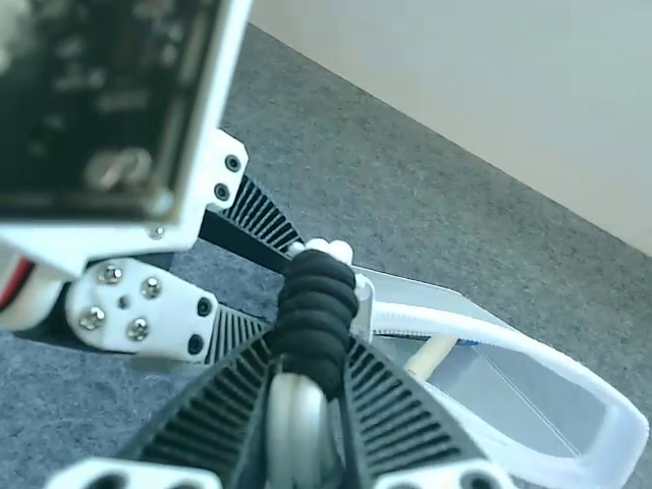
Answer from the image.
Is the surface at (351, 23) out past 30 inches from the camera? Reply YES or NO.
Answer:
NO
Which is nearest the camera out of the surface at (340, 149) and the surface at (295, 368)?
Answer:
surface at (295, 368)
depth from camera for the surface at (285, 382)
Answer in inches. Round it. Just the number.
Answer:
4
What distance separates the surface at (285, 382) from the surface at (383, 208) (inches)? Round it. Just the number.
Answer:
13
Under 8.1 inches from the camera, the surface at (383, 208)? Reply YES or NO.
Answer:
NO
